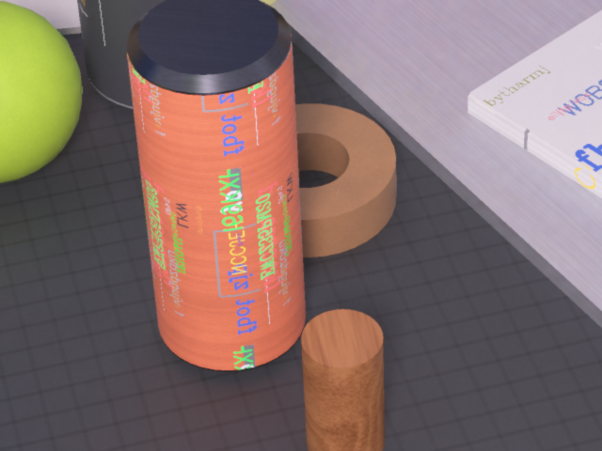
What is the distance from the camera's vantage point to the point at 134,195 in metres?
0.842

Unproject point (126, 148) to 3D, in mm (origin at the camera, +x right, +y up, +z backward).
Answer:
(-69, 30, -863)

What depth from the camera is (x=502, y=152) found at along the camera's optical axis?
84.0 centimetres

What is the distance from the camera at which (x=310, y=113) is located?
845mm

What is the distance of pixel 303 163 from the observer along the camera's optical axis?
847mm

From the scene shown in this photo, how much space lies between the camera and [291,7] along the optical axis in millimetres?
913

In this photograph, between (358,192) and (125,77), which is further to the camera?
(125,77)

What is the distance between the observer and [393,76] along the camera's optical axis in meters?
0.877

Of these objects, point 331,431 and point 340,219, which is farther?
point 340,219

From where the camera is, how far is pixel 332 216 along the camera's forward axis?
31.51 inches

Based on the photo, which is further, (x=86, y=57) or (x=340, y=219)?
(x=86, y=57)

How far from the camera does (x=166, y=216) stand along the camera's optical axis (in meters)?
0.724

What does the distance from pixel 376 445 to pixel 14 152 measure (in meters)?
0.186

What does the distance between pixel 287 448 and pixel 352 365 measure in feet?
0.184

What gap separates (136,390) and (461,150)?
0.546 feet

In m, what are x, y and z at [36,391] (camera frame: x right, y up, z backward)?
(-0.093, -0.058, -0.767)

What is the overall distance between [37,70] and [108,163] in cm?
6.0

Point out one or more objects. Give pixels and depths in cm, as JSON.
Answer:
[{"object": "cylinder", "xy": [343, 382], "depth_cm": 70.5}]
